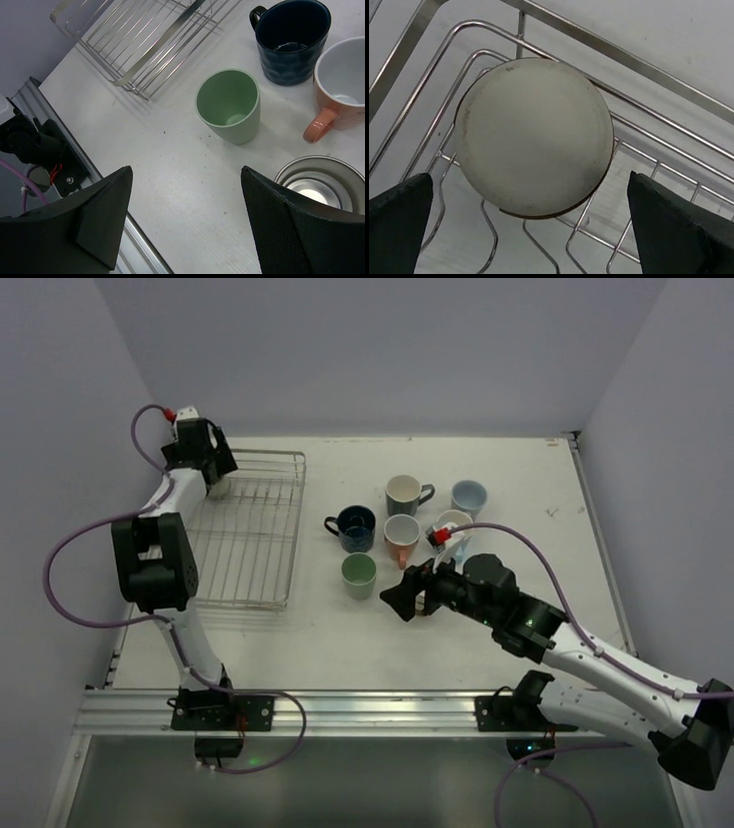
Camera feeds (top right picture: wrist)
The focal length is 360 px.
Question: Measure the width of the round matte cup at x=534, y=136 from the image.
Answer: 6.5 cm

Question: How far is the round matte cup at x=534, y=136 from me, looking through this camera?
Answer: 14.1 cm

